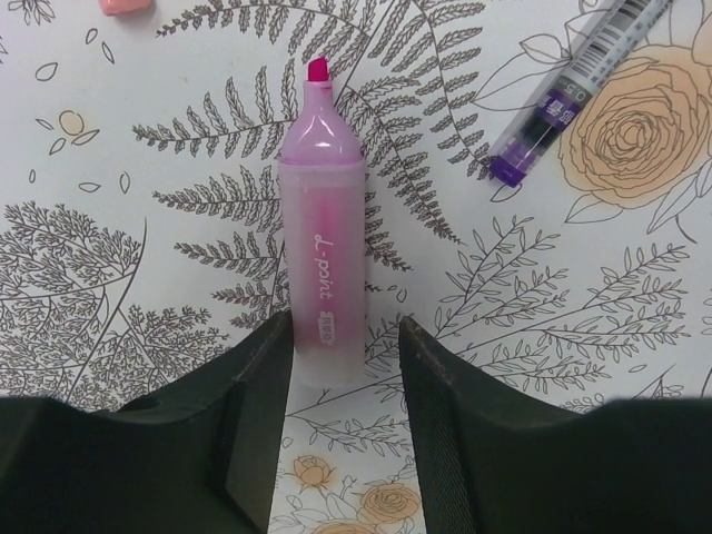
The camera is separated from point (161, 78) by 12 cm.
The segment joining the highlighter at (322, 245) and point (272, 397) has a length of 4 cm.
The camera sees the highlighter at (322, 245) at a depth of 12 cm.
